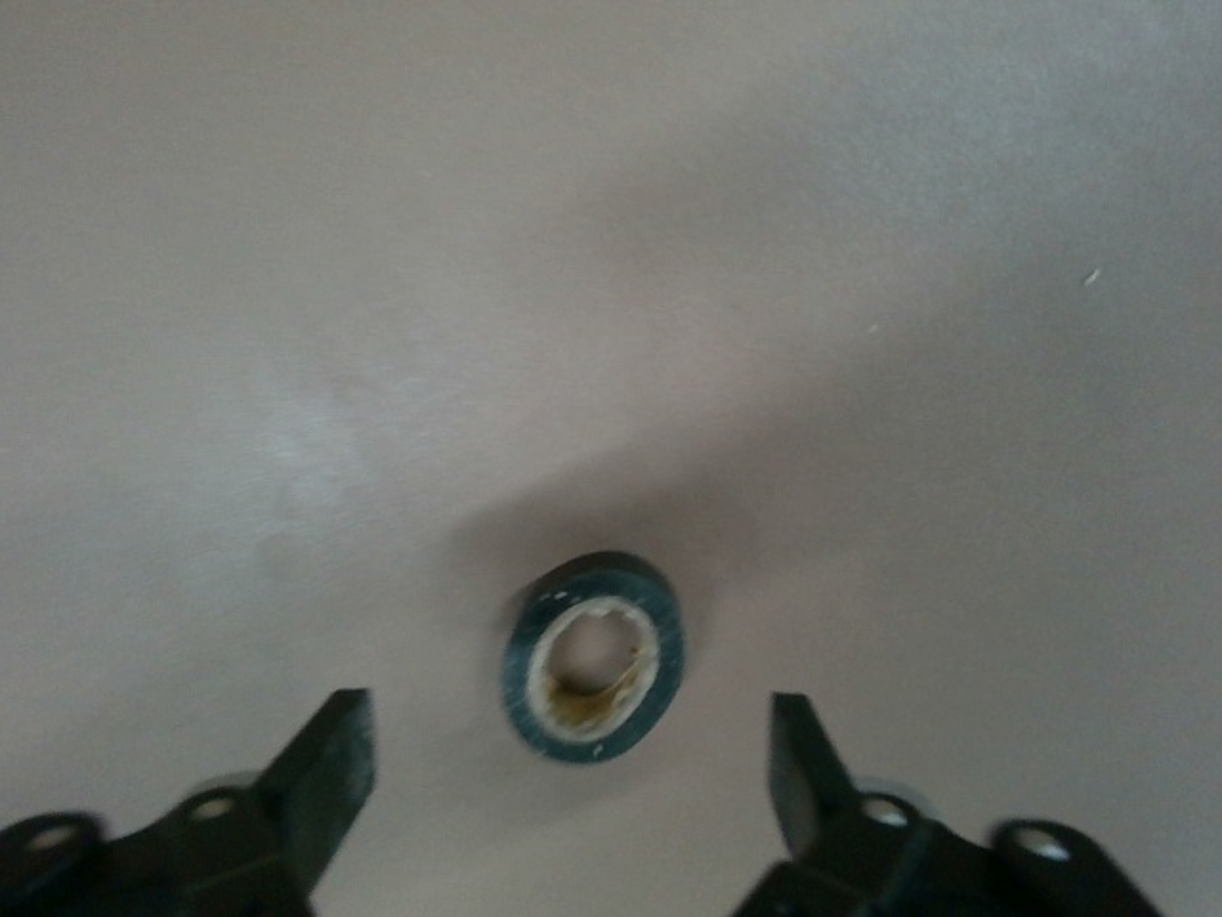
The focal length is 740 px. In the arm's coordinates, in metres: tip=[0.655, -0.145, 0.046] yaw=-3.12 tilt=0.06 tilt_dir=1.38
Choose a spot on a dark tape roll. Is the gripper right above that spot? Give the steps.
Dark tape roll: pixel (566, 725)
Going straight down, the gripper lands at: (583, 657)
Gap right in the image ≈ -0.004 m
Gap up in the image ≈ -0.014 m
Image right, in the arm's axes = (cos(yaw), sin(yaw)) = (cos(-3.12), sin(-3.12)) = (-1.000, -0.022)
Image up, in the arm's axes = (-sin(yaw), cos(yaw)) = (0.022, -1.000)
Move = gap right × image right + gap up × image up = -0.004 × (-1.000, -0.022) + (-0.014) × (0.022, -1.000) = (0.004, 0.014) m
Target = tip + move = (0.655, -0.145) + (0.004, 0.014) = (0.659, -0.131) m
Length of the move = √(0.004² + 0.014²) = 0.015 m
Lined up (within 0.02 m)? 0.015 < 0.02, so yes
